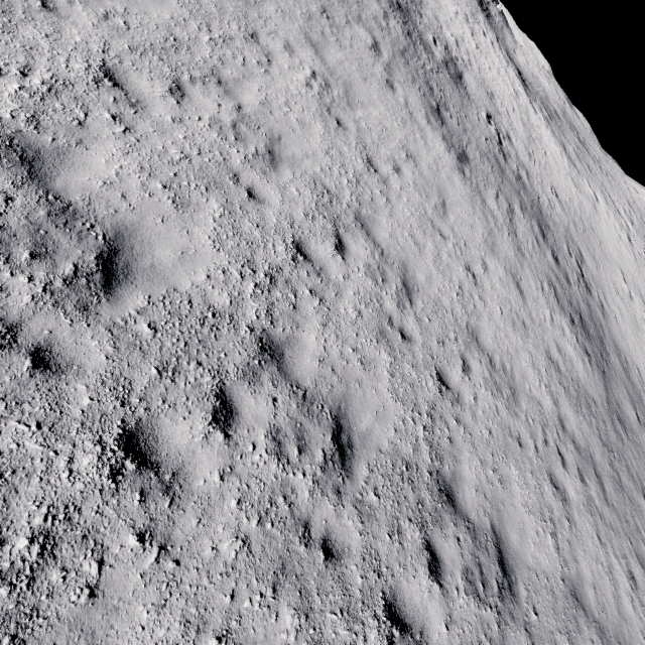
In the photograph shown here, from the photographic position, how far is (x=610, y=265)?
20016 mm

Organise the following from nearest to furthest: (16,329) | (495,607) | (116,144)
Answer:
(16,329) < (116,144) < (495,607)

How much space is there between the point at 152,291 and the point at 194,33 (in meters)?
6.07

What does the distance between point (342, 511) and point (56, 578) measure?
10.5ft

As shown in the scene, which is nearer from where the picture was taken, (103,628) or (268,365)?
(103,628)

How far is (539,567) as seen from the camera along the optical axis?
6469 mm

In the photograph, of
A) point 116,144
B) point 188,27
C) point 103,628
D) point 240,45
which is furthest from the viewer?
point 240,45

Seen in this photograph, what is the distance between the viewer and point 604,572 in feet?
25.1

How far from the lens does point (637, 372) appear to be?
15.6 m

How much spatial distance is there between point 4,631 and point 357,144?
10015mm

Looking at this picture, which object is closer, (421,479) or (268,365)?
(268,365)

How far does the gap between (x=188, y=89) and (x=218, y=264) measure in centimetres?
375

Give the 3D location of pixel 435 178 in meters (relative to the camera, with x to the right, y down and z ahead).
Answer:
(3.67, -4.64, 10.43)

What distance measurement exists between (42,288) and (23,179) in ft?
5.07

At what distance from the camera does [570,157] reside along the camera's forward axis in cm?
2464

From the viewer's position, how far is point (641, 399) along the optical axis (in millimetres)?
14555

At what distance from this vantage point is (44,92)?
15.1 ft

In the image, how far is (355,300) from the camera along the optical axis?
21.1ft

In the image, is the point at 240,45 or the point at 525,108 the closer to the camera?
the point at 240,45

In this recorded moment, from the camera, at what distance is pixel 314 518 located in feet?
14.3

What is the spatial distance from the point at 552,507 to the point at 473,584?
3.56 metres

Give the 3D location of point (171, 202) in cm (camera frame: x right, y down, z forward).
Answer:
(-236, -188, 504)

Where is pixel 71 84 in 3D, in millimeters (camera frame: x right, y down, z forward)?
(-3786, -3588, 4855)
